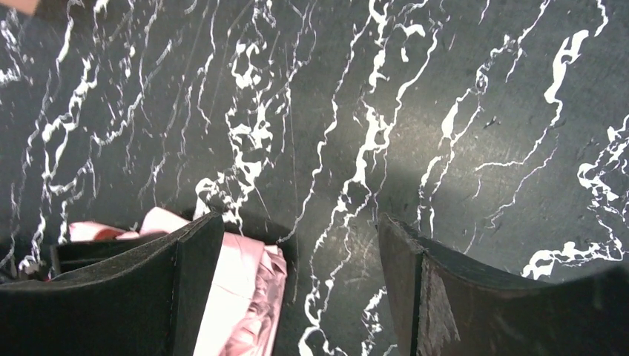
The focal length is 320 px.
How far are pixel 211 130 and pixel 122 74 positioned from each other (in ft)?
0.40

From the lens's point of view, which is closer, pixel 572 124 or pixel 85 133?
pixel 572 124

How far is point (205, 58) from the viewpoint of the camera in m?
0.31

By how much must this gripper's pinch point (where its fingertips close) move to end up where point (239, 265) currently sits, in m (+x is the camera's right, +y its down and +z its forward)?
(-0.047, 0.043, 0.085)

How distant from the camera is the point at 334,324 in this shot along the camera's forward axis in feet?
0.92

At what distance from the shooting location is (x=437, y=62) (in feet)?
0.82

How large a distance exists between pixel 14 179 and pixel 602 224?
23.18 inches

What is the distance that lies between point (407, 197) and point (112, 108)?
0.31 m

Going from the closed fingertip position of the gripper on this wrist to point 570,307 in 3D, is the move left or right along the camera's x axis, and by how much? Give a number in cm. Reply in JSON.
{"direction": "right", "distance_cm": 4.2}

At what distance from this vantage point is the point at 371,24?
0.26 meters

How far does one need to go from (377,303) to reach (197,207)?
0.625 feet

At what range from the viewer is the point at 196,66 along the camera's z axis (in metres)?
0.31

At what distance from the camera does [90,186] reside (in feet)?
1.15

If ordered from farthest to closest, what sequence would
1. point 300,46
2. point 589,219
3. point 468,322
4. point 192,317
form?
1. point 300,46
2. point 589,219
3. point 192,317
4. point 468,322

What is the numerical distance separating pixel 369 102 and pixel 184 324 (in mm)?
215

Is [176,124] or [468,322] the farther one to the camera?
[176,124]

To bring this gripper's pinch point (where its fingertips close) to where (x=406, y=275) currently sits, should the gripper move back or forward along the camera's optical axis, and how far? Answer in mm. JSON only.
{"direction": "back", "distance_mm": 46}

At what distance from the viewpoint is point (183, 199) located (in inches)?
12.56

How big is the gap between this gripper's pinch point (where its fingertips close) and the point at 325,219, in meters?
0.13

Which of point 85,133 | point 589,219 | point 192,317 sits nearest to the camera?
point 192,317

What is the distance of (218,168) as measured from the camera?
30.7cm

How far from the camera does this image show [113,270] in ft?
0.26

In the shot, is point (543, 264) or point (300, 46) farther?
point (300, 46)

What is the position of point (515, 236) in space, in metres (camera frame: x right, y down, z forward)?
(0.151, 0.041, 0.240)

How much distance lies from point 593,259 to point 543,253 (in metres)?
0.03

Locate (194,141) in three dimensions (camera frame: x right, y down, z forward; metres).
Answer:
(-0.117, -0.039, 0.313)

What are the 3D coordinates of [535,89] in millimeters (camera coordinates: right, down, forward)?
(161, -67, 232)
